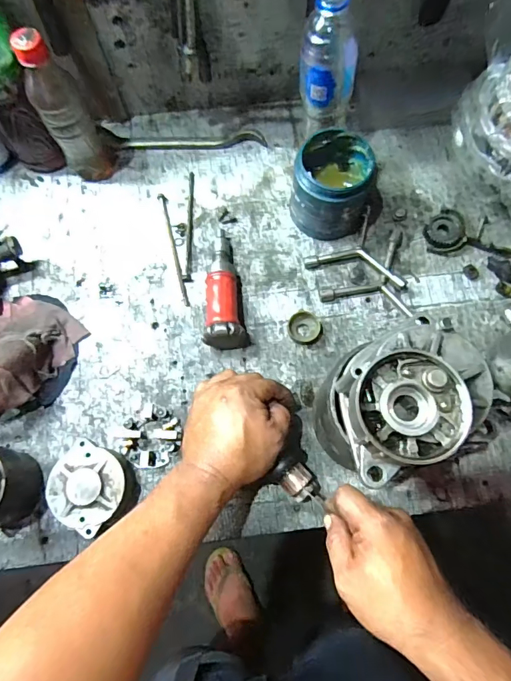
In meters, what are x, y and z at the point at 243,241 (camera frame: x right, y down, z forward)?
(-0.016, -0.130, 0.577)

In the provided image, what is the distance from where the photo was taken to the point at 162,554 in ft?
1.10

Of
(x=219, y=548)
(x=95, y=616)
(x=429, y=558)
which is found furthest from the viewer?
(x=219, y=548)

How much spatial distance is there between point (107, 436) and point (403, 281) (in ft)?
1.31

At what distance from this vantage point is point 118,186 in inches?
23.75

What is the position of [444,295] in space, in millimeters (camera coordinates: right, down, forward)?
(239, -57, 554)

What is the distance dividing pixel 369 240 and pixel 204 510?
391 mm

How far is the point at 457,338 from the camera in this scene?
0.33 metres

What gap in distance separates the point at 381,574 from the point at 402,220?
42.8cm

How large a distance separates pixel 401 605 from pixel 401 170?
20.68 inches

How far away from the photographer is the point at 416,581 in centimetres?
33.6

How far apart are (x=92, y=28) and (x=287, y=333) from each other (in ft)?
1.37

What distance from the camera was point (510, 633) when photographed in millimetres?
1404

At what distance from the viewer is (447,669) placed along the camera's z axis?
30.9 centimetres

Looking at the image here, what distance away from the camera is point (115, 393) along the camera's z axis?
0.52 metres

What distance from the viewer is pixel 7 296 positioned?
0.56 meters

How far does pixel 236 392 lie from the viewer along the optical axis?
1.391 feet

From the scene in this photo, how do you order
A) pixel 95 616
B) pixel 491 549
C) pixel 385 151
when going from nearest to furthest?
pixel 95 616 → pixel 385 151 → pixel 491 549

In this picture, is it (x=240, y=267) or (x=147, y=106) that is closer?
(x=240, y=267)

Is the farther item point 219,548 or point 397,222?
point 219,548

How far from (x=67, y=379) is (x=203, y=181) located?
0.32 m

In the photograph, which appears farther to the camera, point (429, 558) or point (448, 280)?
point (448, 280)

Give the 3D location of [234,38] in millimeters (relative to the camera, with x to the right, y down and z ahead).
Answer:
(-26, -373, 542)
